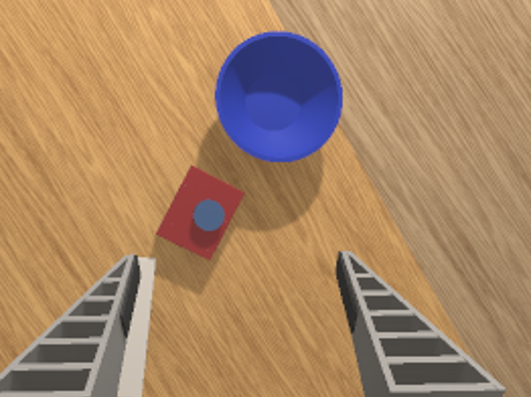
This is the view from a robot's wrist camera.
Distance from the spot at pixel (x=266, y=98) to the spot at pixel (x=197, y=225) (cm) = 12.7
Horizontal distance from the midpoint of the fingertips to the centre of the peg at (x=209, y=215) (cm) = 0.7
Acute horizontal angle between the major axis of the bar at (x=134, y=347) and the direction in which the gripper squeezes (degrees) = 83
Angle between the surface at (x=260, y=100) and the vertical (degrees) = 90
